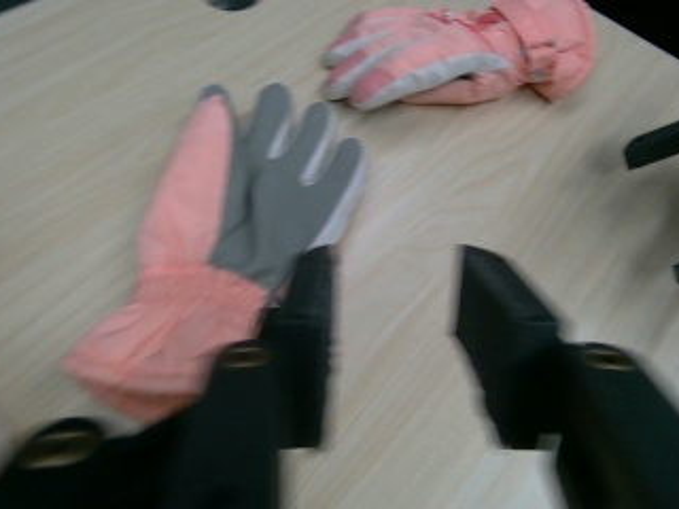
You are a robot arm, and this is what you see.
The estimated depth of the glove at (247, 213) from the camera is 249 mm.
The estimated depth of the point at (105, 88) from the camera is 330 mm.
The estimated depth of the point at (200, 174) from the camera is 242 mm.
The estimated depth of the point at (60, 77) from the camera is 331 mm.
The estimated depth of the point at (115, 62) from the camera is 343 mm.
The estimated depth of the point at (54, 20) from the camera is 357 mm.
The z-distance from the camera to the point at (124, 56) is 346 mm.
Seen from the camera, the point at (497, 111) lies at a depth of 356 mm.
